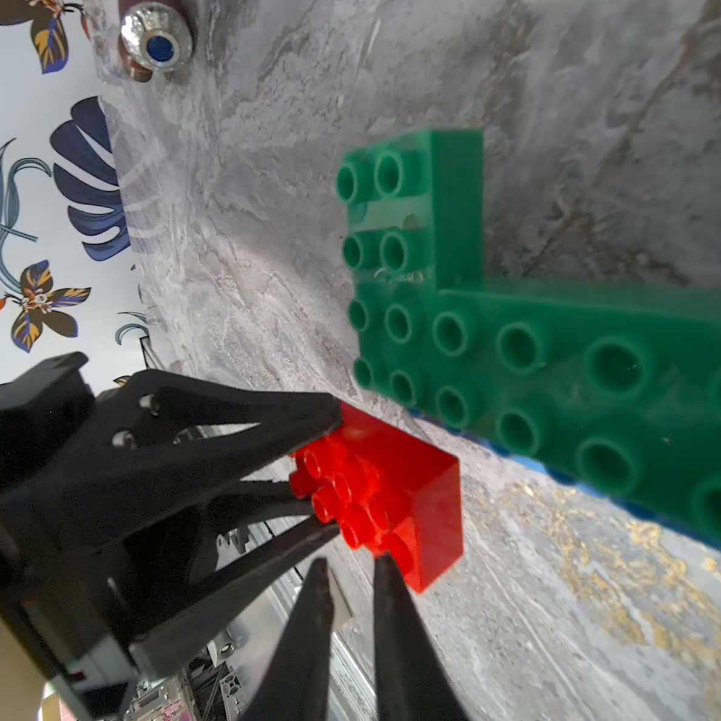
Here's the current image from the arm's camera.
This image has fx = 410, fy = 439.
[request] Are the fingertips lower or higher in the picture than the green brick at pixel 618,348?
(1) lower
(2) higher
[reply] (1) lower
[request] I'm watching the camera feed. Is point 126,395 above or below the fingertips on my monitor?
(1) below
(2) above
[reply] (2) above
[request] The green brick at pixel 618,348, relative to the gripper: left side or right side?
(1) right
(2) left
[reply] (1) right
